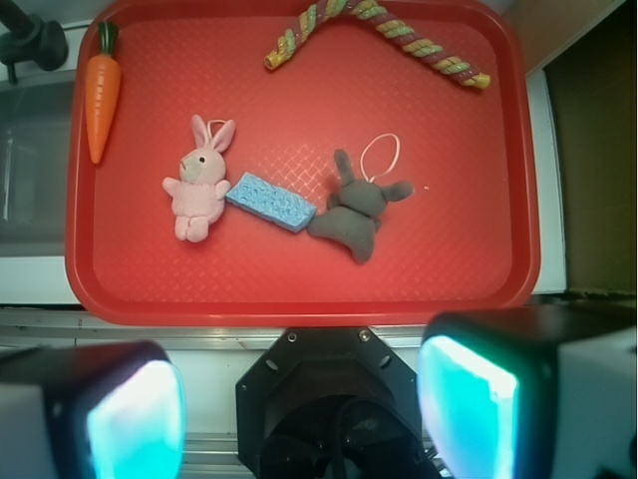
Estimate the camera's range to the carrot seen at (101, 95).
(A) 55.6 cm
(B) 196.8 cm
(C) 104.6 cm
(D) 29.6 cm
D
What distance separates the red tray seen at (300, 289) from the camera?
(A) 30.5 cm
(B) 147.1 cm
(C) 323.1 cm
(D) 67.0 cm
A
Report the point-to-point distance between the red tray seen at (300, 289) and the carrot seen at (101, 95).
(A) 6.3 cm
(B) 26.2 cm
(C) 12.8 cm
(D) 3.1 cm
B
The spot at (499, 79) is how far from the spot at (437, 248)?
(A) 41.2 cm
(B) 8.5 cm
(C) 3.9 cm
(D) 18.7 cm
D
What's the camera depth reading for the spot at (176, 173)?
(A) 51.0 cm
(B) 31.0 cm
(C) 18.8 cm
B
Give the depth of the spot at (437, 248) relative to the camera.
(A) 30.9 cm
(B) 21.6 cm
A
